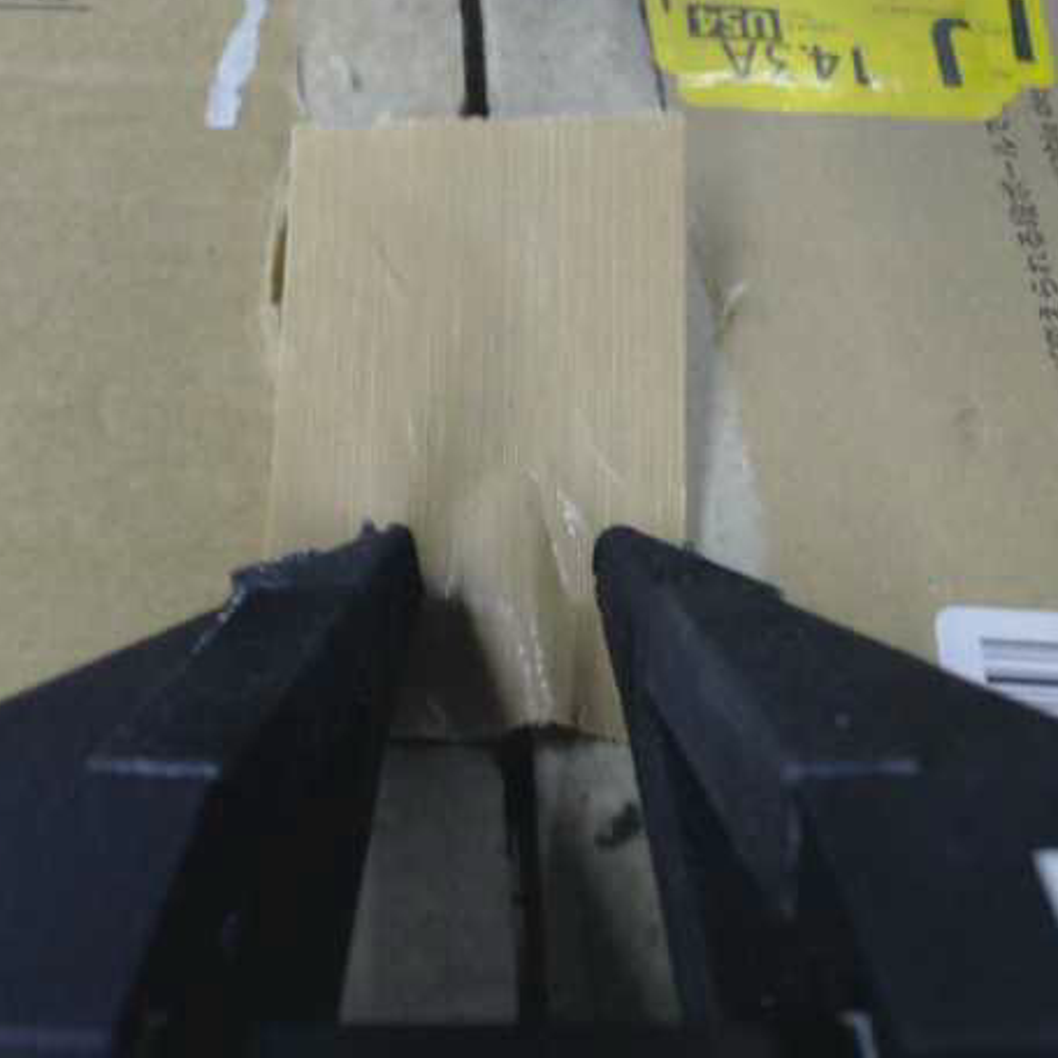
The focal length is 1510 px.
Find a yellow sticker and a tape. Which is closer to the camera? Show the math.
Yellow sticker: at (845, 33), depth ≈ 22.2 cm
Tape: at (476, 319), depth ≈ 17.7 cm
Comparison: 17.7 < 22.2
Closer: tape
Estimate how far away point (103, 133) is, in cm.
20.4
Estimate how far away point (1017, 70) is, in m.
0.22
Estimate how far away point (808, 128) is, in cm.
21.2
